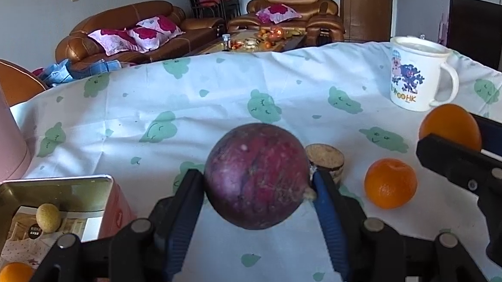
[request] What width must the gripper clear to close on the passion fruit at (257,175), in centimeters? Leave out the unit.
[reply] 4.8
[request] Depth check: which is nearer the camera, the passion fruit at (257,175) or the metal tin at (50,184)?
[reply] passion fruit
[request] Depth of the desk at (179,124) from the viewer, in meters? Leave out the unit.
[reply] 0.332
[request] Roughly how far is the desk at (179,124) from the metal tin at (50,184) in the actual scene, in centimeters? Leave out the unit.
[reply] 18.6
